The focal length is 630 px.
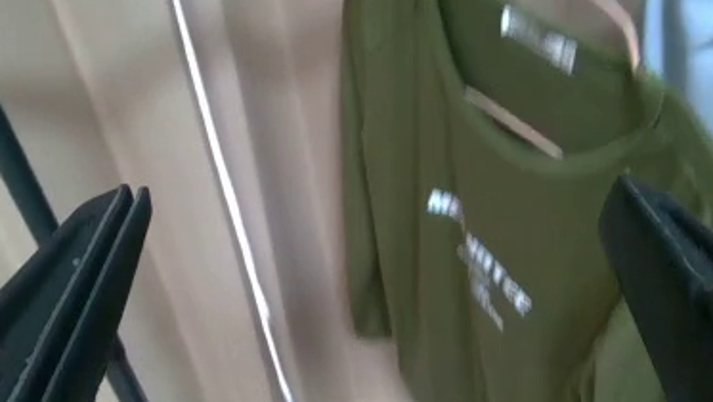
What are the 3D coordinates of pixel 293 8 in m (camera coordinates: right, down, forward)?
(-0.063, -0.187, 0.613)

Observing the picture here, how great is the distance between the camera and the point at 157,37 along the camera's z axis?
578 mm

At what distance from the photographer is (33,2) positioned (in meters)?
0.53

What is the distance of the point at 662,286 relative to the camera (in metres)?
0.14

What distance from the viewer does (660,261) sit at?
136 millimetres

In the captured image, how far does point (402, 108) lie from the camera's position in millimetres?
457

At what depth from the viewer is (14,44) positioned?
0.54 metres

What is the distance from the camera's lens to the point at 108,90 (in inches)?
23.21

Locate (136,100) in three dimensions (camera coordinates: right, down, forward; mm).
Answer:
(-217, -99, 606)

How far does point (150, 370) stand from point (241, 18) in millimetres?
498

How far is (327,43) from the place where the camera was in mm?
645

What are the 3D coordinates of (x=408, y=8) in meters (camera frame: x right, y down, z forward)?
(0.033, -0.126, 0.417)

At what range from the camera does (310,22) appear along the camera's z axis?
0.63 m
